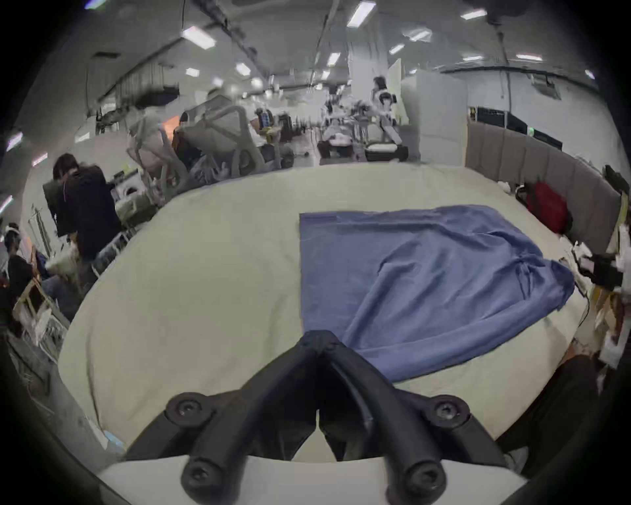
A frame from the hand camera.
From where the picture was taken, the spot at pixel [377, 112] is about 2199 mm away.
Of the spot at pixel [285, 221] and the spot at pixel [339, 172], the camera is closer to the spot at pixel [285, 221].
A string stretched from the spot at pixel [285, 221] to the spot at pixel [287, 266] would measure 180 mm.
